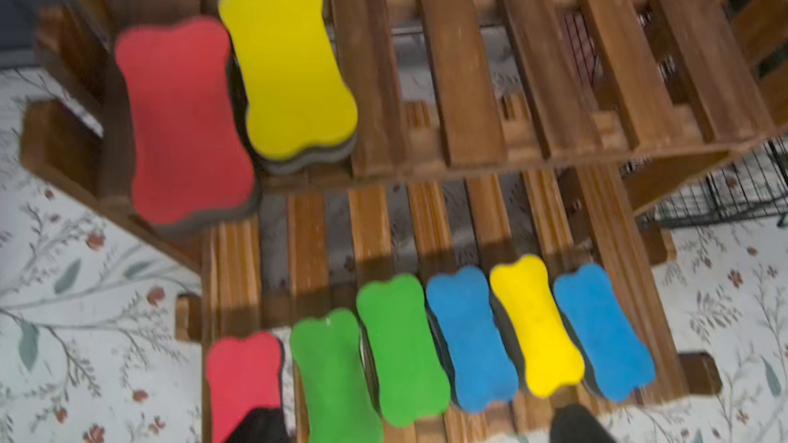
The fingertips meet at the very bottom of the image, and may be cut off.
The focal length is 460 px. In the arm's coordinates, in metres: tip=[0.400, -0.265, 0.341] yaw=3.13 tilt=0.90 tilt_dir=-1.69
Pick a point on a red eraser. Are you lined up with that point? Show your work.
Red eraser: pixel (180, 122)
Spot straight below the gripper: (371, 407)
Offset right in the picture: about -0.071 m
Offset up in the picture: about 0.082 m
Picture right, in the arm's axes = (cos(yaw), sin(yaw)) = (cos(3.13), sin(3.13)) = (-1.000, 0.012)
Picture up, in the arm's axes = (-sin(yaw), cos(yaw)) = (-0.012, -1.000)
Move = offset right * picture right + offset up * picture up = -0.071 * (-1.000, 0.012) + 0.082 * (-0.012, -1.000) = (0.070, -0.083) m
Target = tip + move = (0.400, -0.265) + (0.070, -0.083) = (0.470, -0.348) m
Distance to move = sqrt(0.070^2 + (-0.083)^2) = 0.109 m
Lined up (within 0.02 m)? 0.109 >= 0.02, so no
